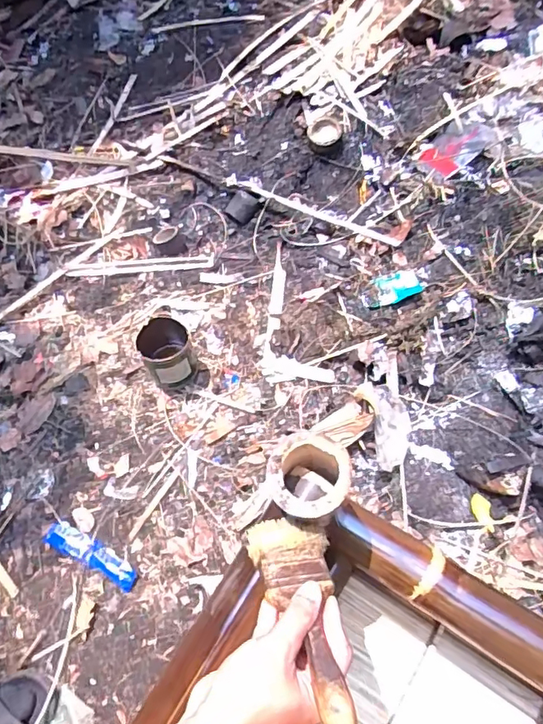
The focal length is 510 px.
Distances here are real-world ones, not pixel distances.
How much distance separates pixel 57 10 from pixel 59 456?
5.439 feet

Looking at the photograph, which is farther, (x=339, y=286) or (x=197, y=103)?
(x=197, y=103)

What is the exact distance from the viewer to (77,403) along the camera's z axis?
3.503 feet

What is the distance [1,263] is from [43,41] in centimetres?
94.8

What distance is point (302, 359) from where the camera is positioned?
104.6 cm

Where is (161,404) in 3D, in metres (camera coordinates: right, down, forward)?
(-0.225, 0.086, 1.040)

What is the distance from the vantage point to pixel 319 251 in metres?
1.170

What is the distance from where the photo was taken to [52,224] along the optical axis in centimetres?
129.0

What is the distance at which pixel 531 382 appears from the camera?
2.966ft

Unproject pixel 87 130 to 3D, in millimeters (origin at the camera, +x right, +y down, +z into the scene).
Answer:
(-538, -677, 1491)

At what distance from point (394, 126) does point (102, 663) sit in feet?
4.476

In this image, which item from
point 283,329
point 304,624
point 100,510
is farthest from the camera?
point 283,329

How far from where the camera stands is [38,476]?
1.011 meters

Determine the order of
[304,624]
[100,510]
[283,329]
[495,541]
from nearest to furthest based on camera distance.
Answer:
[304,624] < [495,541] < [100,510] < [283,329]

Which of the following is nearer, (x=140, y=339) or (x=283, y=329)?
(x=140, y=339)

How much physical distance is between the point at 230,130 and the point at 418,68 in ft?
1.843

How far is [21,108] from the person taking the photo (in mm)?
1560

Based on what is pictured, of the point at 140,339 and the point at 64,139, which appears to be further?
the point at 64,139

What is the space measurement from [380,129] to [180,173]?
53.3 centimetres

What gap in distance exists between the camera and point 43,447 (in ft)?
3.404

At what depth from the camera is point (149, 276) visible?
118.8 centimetres

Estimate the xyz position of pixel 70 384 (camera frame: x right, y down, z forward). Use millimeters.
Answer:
(-430, 48, 1090)

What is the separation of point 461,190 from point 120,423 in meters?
0.865
